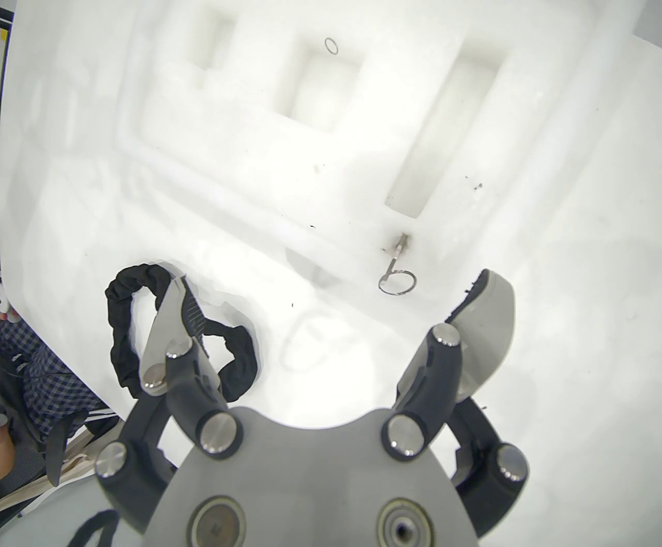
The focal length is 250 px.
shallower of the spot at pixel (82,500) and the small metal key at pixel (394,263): The small metal key at pixel (394,263)
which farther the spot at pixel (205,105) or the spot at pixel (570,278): The spot at pixel (205,105)
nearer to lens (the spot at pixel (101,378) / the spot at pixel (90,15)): The spot at pixel (90,15)
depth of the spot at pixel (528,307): 15.7 cm
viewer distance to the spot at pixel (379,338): 19.8 cm
